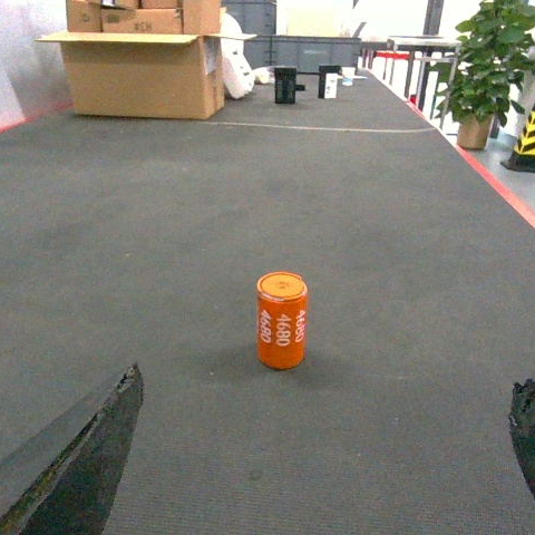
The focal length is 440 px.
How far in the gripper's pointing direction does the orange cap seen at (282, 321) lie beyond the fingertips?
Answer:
around 24.1 centimeters
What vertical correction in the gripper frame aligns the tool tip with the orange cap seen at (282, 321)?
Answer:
16.1 centimeters down
